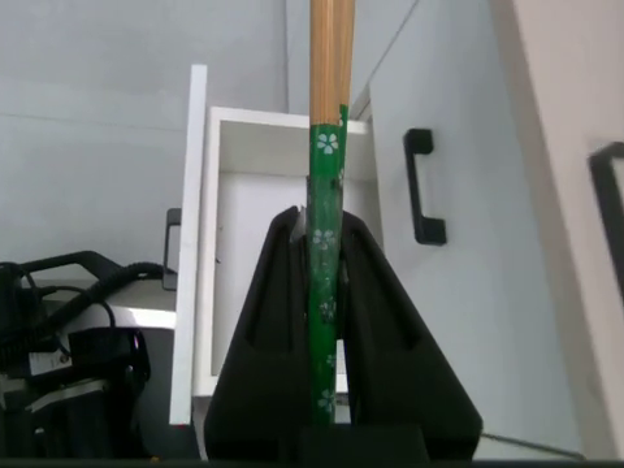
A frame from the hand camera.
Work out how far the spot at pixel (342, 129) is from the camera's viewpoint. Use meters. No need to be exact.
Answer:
roughly 0.09 meters
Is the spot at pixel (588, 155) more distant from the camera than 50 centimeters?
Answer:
no
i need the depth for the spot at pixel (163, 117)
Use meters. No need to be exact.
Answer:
roughly 1.00 meters
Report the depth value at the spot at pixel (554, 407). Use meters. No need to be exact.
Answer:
roughly 0.23 meters
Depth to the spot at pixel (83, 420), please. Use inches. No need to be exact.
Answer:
roughly 24 inches
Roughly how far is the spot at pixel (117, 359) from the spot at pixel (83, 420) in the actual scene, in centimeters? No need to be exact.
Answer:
roughly 10 centimeters
